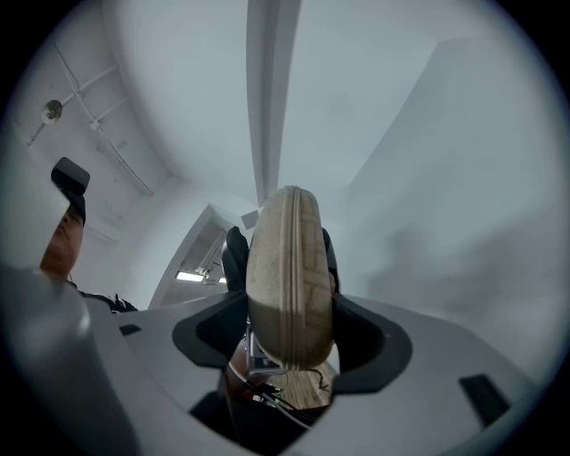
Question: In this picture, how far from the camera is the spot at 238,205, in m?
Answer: ~1.547 m

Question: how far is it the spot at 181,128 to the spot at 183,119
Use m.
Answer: ~0.136 m

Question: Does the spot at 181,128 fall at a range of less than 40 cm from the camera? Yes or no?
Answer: No

